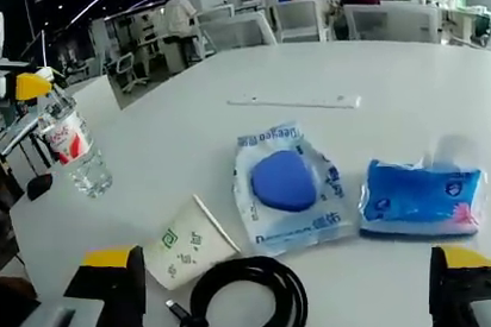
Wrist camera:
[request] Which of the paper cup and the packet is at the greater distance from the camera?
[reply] The packet.
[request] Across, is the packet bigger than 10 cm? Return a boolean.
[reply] True
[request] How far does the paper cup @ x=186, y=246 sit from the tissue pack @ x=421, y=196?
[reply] Approximately 24.2 cm.
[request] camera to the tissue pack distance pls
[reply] Approximately 23.5 cm.
